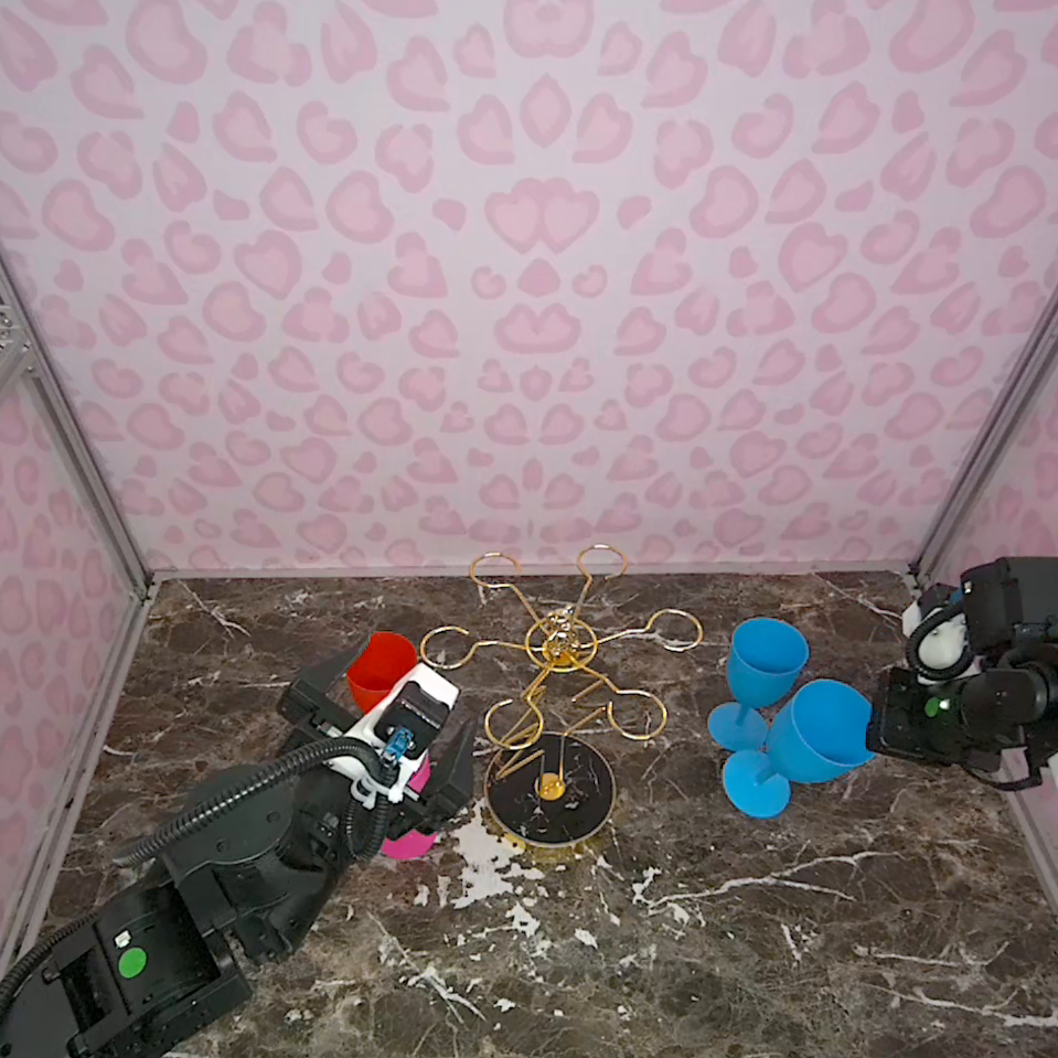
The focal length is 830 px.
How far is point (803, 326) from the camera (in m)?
0.982
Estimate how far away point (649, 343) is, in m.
0.996
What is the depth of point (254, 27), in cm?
76.2
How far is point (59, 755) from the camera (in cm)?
107.2
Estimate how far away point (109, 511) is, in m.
1.147
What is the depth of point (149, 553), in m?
1.249
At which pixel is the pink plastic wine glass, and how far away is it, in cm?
(413, 845), 95.1 cm
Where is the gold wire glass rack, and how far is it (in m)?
(545, 786), 0.967 m
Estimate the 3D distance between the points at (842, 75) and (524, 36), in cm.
30.7
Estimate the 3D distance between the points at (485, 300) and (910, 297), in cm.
48.8
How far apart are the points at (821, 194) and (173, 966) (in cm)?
93.7
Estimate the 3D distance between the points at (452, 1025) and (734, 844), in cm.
37.4
